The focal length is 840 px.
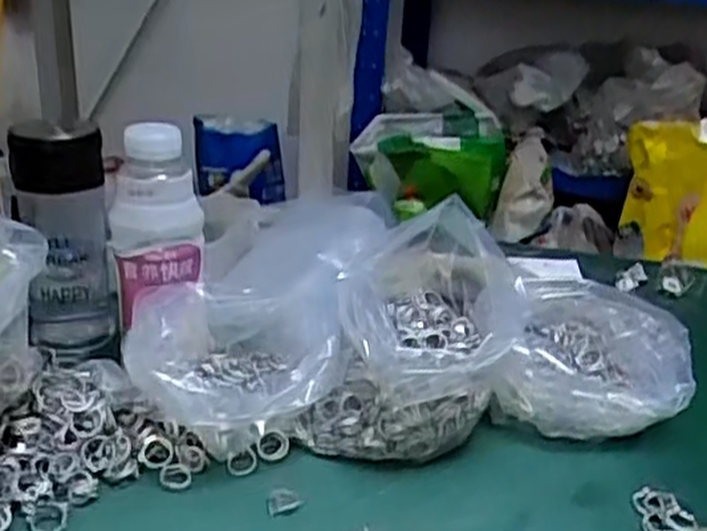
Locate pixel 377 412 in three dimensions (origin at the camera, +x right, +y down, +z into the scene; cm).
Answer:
(1.6, 9.9, 56.7)

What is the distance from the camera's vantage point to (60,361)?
0.692m

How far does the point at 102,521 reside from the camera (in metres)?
0.516

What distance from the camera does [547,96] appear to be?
6.312 feet

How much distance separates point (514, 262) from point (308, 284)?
23.8 centimetres

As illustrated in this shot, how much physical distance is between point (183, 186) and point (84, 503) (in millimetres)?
233

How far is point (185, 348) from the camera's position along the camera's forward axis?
626mm

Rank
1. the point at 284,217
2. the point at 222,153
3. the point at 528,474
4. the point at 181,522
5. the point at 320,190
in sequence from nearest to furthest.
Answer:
1. the point at 181,522
2. the point at 528,474
3. the point at 284,217
4. the point at 320,190
5. the point at 222,153

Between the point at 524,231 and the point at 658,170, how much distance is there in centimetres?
30.3

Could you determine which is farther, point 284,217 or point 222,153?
point 222,153

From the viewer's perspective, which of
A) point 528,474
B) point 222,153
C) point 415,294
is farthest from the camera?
point 222,153

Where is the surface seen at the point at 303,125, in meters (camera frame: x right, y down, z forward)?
(-0.059, -0.164, 0.988)

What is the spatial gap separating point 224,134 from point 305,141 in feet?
4.706

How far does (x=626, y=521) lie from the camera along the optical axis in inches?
20.80

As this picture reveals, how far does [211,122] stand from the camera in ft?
7.508

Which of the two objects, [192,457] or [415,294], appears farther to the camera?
[415,294]

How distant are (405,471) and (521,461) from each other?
0.277 feet

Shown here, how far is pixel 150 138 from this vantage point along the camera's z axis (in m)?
0.606

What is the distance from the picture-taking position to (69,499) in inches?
20.73

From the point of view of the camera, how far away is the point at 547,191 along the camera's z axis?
1776 millimetres

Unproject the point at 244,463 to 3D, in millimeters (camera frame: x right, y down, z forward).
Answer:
(-74, 135, 574)

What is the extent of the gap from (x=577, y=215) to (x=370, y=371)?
144.4cm

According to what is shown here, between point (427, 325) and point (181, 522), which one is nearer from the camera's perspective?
point (181, 522)
